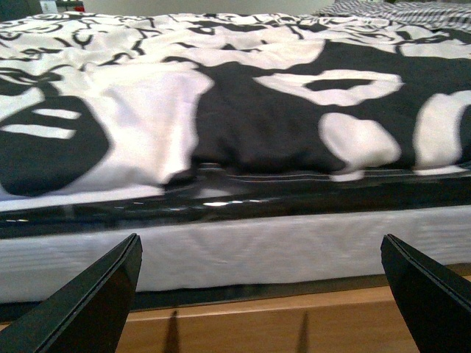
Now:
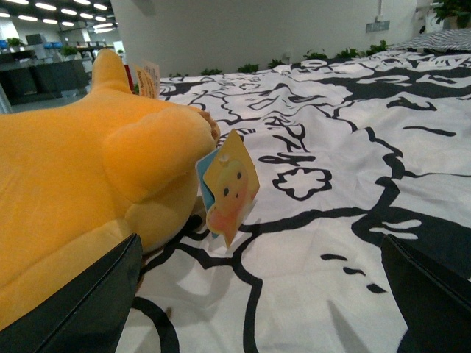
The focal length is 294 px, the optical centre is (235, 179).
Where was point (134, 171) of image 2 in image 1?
out of view
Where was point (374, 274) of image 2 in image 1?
[276, 88]
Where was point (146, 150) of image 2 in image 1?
out of view
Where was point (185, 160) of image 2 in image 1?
out of view
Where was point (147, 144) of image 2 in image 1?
out of view
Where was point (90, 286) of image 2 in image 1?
on the gripper
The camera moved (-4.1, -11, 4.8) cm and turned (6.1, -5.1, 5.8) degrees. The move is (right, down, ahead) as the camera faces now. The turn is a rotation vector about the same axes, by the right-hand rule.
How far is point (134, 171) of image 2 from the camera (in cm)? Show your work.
In image 1: out of view, so can't triangulate
Depth by eye ≈ 17.2 cm
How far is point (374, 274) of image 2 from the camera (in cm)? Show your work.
In image 1: (276, 88)
Lens distortion: small
Corrected for the turn = (276, 88) rotated by (-6.1, 5.1, -5.8) degrees = (294, 115)
Parallax in y = 115 - 274 = -159 px
Pixels from centre = 115 - 179 = -64 px
Depth = (focal length × move down - pixels from centre × move ahead) / parallax = (294 × (-11) - (-64) × 4.8) / (-159) = (-3234 - (-307.2)) / (-159) = -2926.8 / (-159) = 18.4 cm
